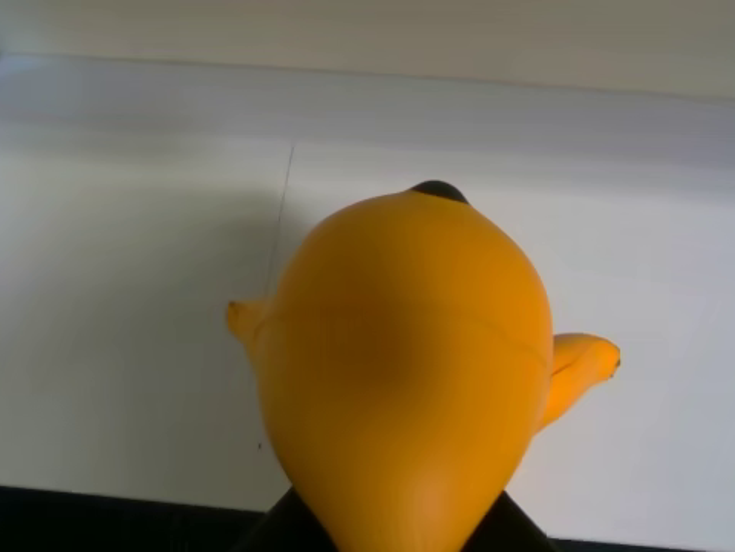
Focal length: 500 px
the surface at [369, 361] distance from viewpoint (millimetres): 70
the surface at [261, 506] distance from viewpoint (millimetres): 163
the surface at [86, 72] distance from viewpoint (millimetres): 243
